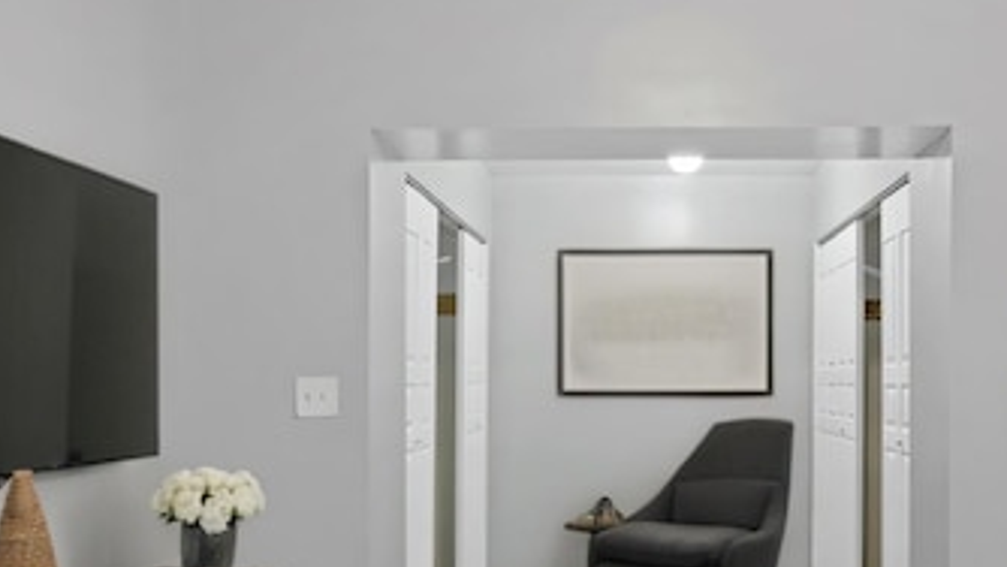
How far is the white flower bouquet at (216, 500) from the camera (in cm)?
339.1
